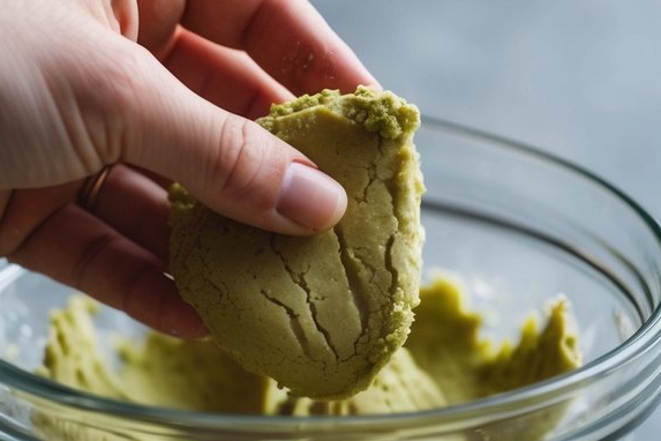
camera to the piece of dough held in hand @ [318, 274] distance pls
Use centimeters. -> approx. 63.0 centimeters
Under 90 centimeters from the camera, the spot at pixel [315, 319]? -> yes
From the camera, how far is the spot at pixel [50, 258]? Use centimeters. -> approx. 70.1 centimeters
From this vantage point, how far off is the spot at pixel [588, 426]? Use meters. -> approx. 0.591 meters
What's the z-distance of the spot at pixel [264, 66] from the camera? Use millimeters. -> approx. 728 millimeters
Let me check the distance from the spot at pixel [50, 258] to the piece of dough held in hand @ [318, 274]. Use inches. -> approx. 4.2 inches
